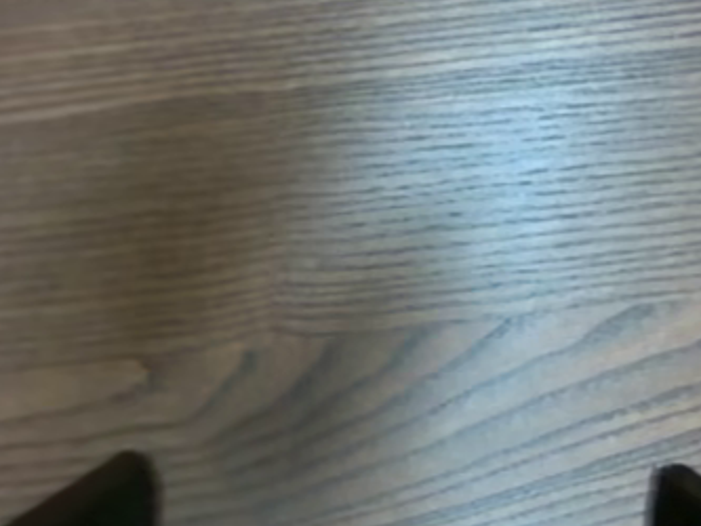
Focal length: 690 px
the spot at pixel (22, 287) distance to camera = 252 millimeters.
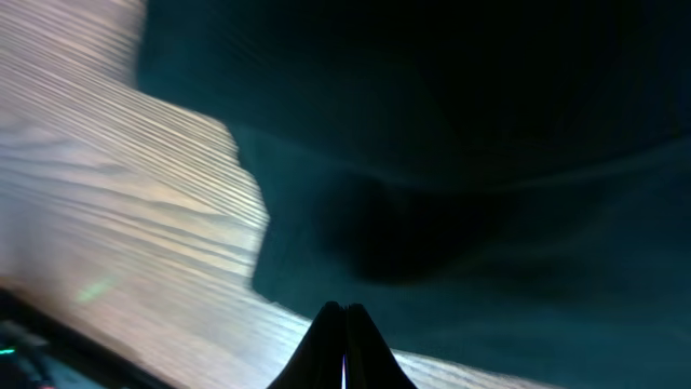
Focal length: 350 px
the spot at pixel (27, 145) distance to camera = 236 millimeters.
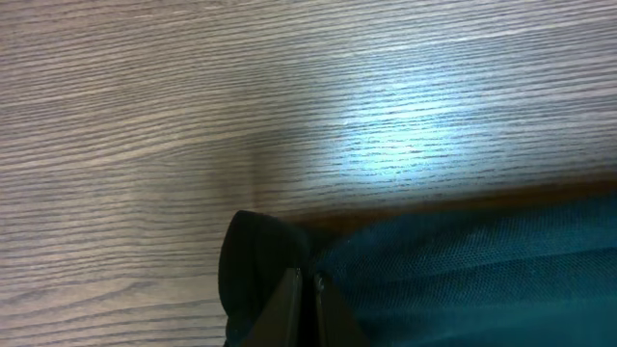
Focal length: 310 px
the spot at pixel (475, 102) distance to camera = 192 millimeters.
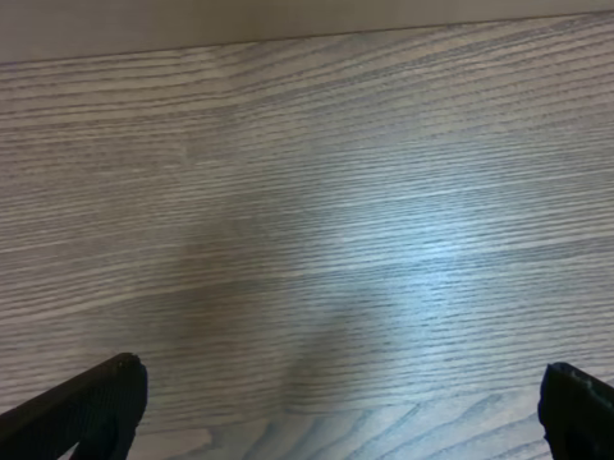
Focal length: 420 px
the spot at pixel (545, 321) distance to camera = 261 millimeters.
